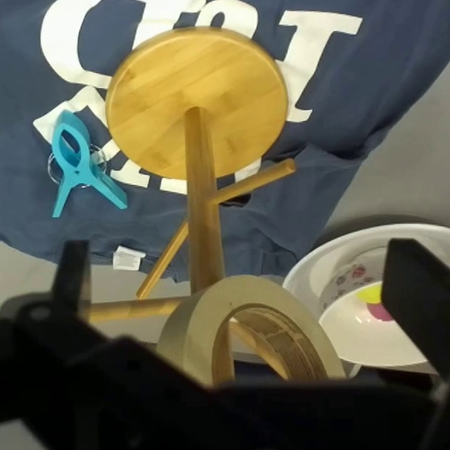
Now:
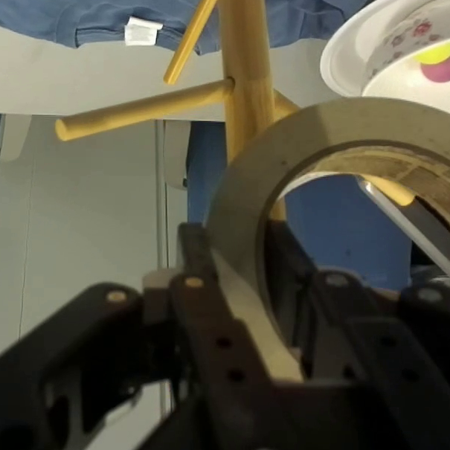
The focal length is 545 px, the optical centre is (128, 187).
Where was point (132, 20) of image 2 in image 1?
[120, 248]
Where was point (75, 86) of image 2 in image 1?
hidden
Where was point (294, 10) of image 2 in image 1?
[255, 250]
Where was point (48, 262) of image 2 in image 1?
out of view
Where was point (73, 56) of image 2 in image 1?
hidden
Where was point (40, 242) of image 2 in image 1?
out of view
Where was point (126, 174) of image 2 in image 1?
hidden
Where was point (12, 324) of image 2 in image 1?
out of view
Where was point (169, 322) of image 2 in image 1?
on the gripper
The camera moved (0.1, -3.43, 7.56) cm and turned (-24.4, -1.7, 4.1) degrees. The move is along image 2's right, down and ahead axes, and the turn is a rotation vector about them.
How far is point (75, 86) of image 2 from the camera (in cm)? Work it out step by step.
In image 1: hidden, so can't triangulate
Depth by eye ≈ 70.3 cm
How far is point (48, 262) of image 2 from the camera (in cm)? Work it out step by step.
In image 1: out of view, so can't triangulate
Depth by eye ≈ 169.5 cm
